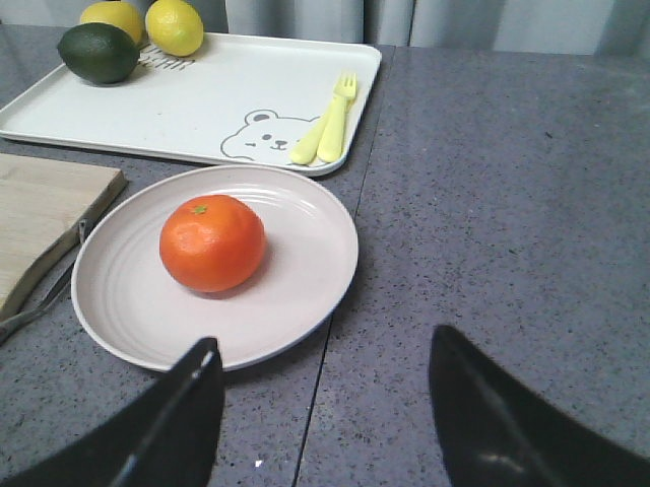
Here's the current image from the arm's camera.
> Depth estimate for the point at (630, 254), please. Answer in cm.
The depth is 36.3 cm.
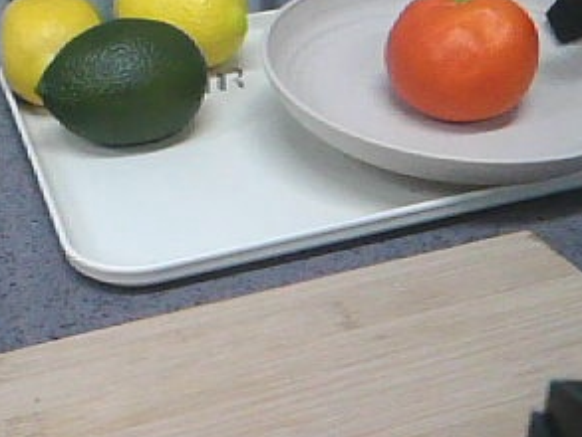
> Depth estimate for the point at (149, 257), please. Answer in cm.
The depth is 41.3 cm.
